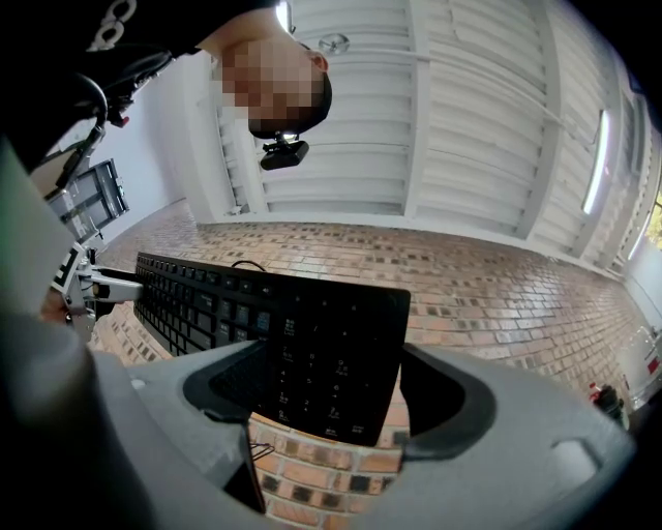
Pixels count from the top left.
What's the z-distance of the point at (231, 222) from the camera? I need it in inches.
around 53.5 inches
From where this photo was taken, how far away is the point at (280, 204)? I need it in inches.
around 64.4 inches
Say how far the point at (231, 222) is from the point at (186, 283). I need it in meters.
around 1.584 meters
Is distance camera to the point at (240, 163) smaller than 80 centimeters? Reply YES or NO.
NO
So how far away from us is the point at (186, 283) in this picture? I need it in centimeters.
around 11.5 centimeters
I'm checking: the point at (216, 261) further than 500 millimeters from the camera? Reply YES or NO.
YES
